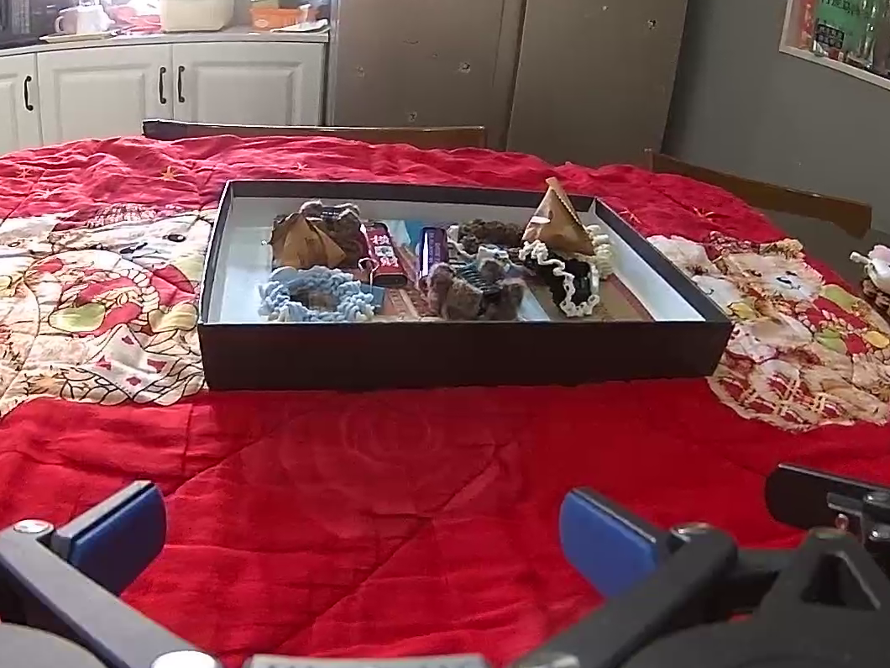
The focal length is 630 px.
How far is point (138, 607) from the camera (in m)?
0.207
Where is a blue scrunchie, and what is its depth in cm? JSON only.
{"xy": [345, 287], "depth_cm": 37.4}
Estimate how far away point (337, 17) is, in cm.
135.6
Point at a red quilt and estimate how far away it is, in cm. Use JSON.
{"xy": [383, 523], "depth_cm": 25.7}
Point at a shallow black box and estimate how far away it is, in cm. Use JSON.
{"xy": [248, 352], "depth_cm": 31.0}
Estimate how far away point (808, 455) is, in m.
0.299
